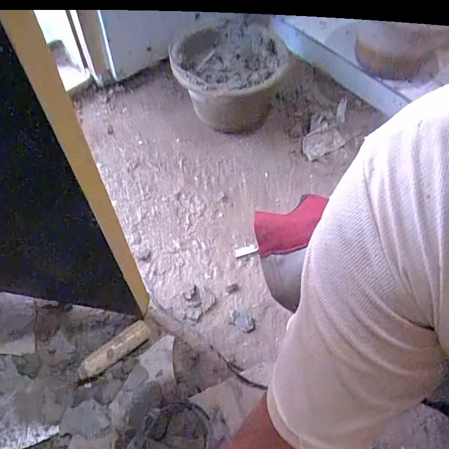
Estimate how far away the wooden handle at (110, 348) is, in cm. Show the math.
Opposite edges: (77, 377), (148, 326)
True size ≈ 14.5 cm
Apparent size = √((148 − 77)² + (377 − 326)²) = 87 px
Focal length ≈ 390 px
Distance = focal length × true size / apparent size = 390 × 14.5 / 87 = 65.0 cm
